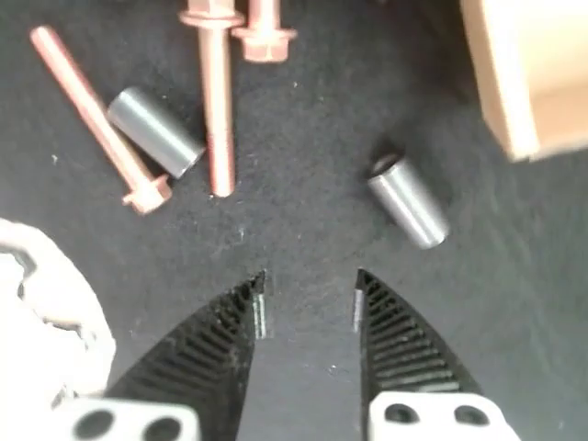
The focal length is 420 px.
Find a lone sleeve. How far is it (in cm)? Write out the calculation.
Position in the image: (409, 203)
Edge pixels: (378, 158), (439, 244)
Apparent size = sqrt((439 - 378)**2 + (244 - 158)**2) = 105 px
Real size ~ 4.7 cm
Depth = focal length * real size / apparent size = 420 * 4.7 / 105 = 18.8 cm
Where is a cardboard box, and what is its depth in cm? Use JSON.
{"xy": [533, 74], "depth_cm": 15.2}
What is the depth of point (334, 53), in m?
0.154
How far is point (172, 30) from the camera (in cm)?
15.8
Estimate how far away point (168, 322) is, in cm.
23.0
